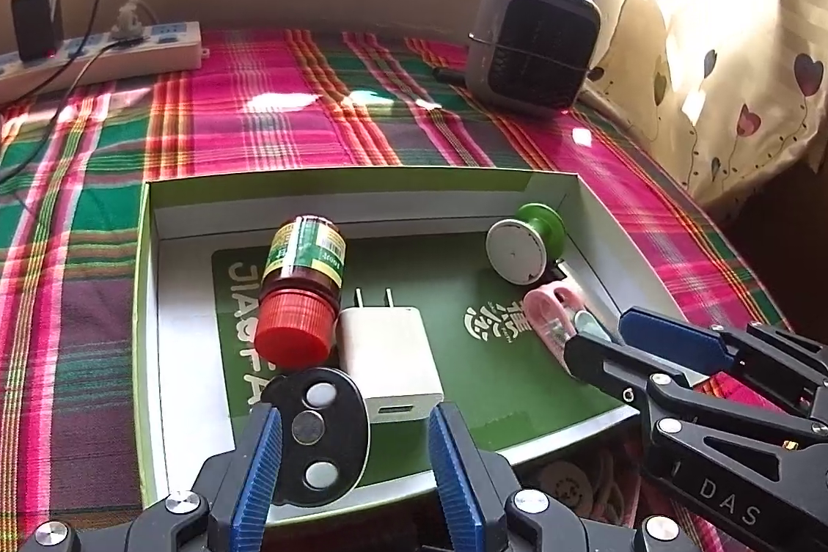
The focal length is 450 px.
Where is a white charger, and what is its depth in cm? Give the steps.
Position in the image: (390, 366)
Opposite edges: (370, 306), (404, 421)
Size in pixels = √((404 − 370)² + (421 − 306)²) = 120 px
True size ≈ 4.4 cm
Distance = focal length × true size / size in pixels = 450 × 4.4 / 120 = 16.5 cm
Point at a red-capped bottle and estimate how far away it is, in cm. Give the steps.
Position in the image: (302, 278)
Opposite edges: (260, 288), (339, 297)
Size in pixels = √((339 − 260)² + (297 − 288)²) = 80 px
True size ≈ 2.9 cm
Distance = focal length × true size / size in pixels = 450 × 2.9 / 80 = 16.3 cm
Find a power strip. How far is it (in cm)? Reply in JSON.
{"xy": [75, 65], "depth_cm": 28.8}
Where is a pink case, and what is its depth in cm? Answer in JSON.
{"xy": [551, 314], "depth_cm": 19.3}
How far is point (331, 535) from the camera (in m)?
0.13
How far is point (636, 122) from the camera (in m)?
0.52
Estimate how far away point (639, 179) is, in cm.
35.8
